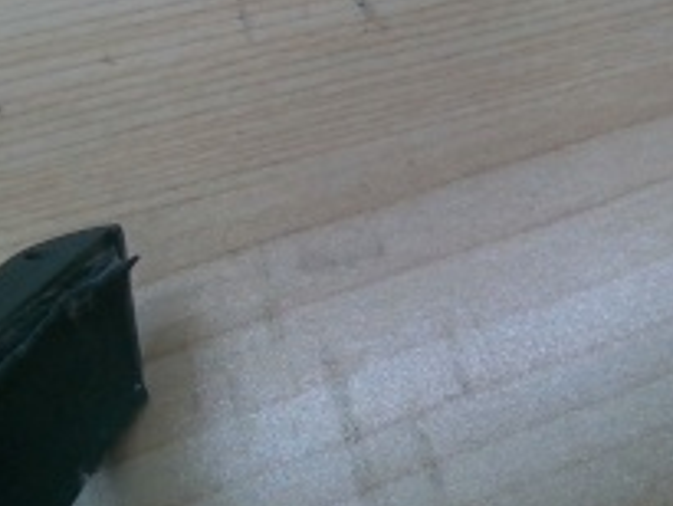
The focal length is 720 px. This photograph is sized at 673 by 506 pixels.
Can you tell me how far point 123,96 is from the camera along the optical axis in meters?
0.123

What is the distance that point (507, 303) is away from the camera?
0.336ft

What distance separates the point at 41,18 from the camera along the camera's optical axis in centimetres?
13.1

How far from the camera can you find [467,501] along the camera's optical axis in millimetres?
93

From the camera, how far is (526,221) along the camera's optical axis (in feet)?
0.352

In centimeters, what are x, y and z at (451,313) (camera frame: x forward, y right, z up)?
(10.3, 1.7, -0.9)

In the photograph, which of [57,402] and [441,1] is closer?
[57,402]

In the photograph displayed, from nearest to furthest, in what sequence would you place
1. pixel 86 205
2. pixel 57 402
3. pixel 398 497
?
pixel 57 402 → pixel 398 497 → pixel 86 205

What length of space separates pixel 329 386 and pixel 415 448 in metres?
0.014

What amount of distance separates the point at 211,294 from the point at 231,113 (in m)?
0.032

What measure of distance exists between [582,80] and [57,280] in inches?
3.43

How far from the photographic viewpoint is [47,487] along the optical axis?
0.239ft

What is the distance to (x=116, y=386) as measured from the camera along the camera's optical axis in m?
0.084

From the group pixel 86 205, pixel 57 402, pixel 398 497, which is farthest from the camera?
pixel 86 205

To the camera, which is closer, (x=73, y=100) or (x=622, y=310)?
(x=622, y=310)

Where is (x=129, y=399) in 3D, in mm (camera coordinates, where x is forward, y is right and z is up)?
(97, -26, -19)

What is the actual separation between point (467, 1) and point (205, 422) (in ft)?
0.273

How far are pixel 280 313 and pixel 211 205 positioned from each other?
0.84 inches

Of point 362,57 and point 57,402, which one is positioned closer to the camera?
point 57,402

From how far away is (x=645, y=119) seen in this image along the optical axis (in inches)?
4.42

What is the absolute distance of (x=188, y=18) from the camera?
12.8 centimetres

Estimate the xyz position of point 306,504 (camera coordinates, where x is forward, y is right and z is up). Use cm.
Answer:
(9.5, -0.4, -3.2)
